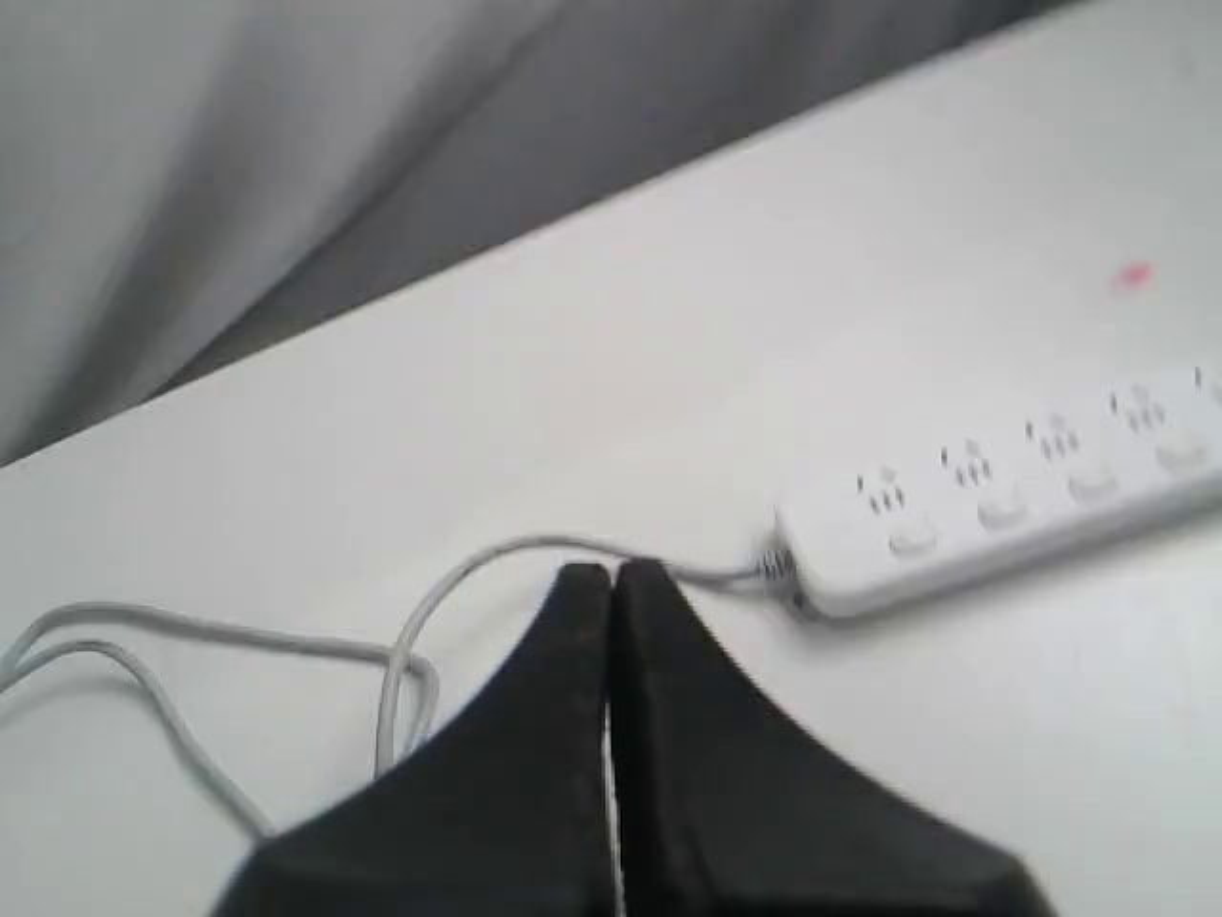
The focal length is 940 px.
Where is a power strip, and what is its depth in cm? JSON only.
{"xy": [1093, 469], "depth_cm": 42.0}
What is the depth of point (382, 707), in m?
0.46
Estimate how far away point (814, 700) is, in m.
0.41
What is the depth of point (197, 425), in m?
0.64
